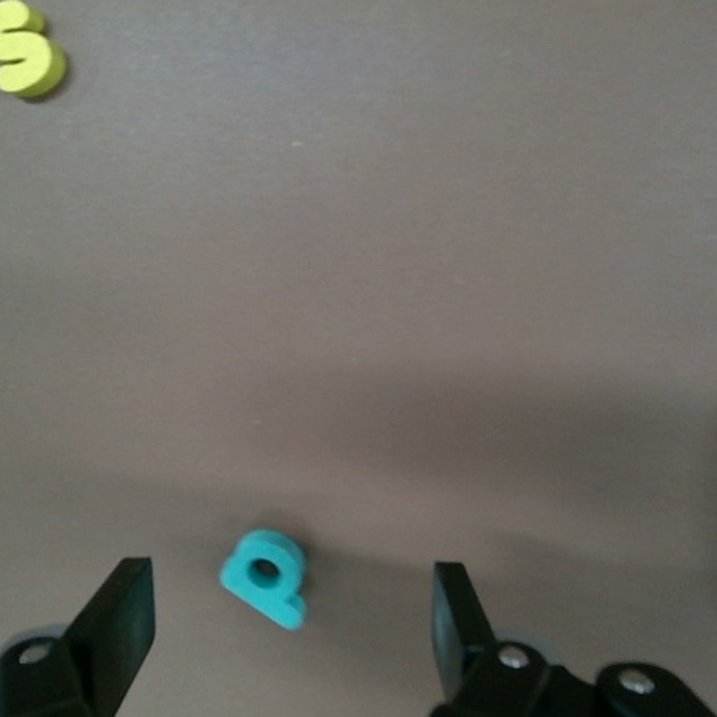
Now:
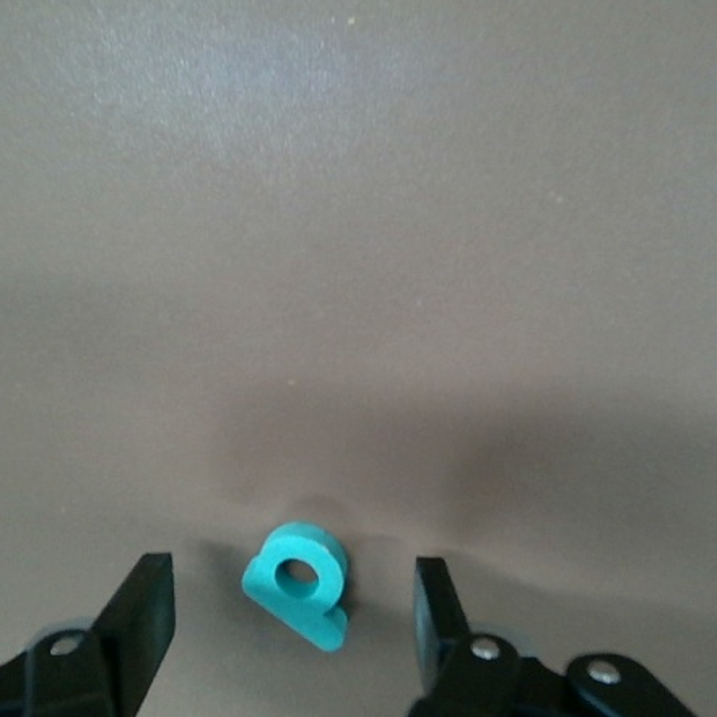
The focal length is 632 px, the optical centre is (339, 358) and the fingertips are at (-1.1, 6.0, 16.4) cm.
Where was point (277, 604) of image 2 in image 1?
[248, 592]
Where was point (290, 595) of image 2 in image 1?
[259, 586]
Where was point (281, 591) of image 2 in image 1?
[252, 583]
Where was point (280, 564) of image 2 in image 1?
[252, 562]
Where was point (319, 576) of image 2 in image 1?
[283, 572]
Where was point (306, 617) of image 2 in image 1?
[272, 603]
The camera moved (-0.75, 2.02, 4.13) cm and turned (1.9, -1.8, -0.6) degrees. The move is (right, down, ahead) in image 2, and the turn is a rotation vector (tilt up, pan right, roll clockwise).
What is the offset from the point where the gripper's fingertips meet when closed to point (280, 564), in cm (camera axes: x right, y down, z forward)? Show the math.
Match in image 1: (252, 562)
Lens distortion: small
Corrected for the turn = (252, 562) rotated by (-1.9, 1.8, 0.6) degrees = (269, 584)
Disparity in y = 584 - 564 = 20 px
Pixels from centre = 584 - 358 = 226 px
Depth = (focal length · move down - pixels from centre · move ahead) / disparity = (632 · 2.02 - 226 · 4.13) / 20 = (1276.64 - 933.38) / 20 = 343.26 / 20 = 17.2 cm
Right of the camera = (x - centre x) · depth / focal length = (280 - 339) · 17.2 / 632 = -1.6 cm
Down from the camera = (y - centre y) · depth / focal length = (564 - 358) · 17.2 / 632 = 5.6 cm
Offset = (right, down, depth) - fingertips = (-1.6, 5.6, 17.2) - (-1.1, 6.0, 16.4) = (-0.5, -0.4, 0.8) cm
Would the fingertips close on that exact spot? maybe
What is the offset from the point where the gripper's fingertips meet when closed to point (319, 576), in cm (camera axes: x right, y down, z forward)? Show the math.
Match in image 1: (283, 572)
Lens distortion: small
Corrected for the turn = (283, 572) rotated by (-1.9, 1.8, 0.6) degrees = (300, 595)
Disparity in x = 300 - 319 = -19 px
Pixels from centre = 300 - 339 = -39 px
Depth = (focal length · move right - pixels from centre · move ahead) / disparity = (632 · (-0.75) - (-39) · 4.13) / (-19) = (-474 - (-161.07)) / (-19) = -312.93 / (-19) = 16.5 cm
Right of the camera = (x - centre x) · depth / focal length = (319 - 339) · 16.5 / 632 = -0.5 cm
Down from the camera = (y - centre y) · depth / focal length = (576 - 358) · 16.5 / 632 = 5.7 cm
Offset = (right, down, depth) - fingertips = (-0.5, 5.7, 16.5) - (-1.1, 6.0, 16.4) = (0.6, -0.3, 0.1) cm
Would the fingertips close on that exact spot? yes
